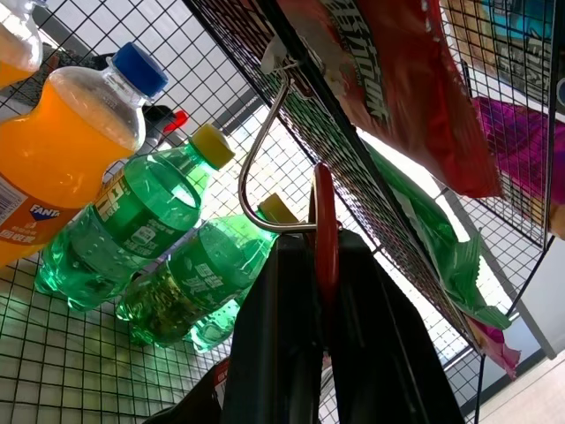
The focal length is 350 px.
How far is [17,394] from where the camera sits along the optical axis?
0.568 feet

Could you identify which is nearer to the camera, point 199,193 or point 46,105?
point 46,105

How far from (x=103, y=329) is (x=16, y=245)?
3.54 inches

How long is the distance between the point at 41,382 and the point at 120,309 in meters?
0.09

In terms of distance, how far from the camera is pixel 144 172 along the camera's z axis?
8.56 inches

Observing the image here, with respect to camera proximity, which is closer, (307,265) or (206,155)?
(307,265)

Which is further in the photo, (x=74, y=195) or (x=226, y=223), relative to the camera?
(x=226, y=223)

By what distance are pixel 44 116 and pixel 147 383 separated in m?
0.19

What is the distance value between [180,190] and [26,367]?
130 mm

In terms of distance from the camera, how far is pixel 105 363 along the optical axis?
0.756 ft

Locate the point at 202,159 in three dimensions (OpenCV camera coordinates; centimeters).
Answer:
(-5.2, -3.4, 22.7)

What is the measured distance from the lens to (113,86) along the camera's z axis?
0.618 ft

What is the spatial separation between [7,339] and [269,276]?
0.651 ft

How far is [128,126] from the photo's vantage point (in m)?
0.20

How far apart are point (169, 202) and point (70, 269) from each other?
0.265ft

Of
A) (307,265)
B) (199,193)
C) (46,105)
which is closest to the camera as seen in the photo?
(307,265)

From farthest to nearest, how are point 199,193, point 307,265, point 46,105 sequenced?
point 199,193 > point 46,105 > point 307,265

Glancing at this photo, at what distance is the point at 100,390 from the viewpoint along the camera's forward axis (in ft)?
0.70

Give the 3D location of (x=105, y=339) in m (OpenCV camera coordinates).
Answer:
(-0.126, 0.091, 0.244)

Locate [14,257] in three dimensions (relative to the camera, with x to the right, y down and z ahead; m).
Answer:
(-0.156, 0.027, 0.199)

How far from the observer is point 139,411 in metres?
0.23

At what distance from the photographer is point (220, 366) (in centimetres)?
19.9

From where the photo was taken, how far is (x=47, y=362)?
0.648 ft
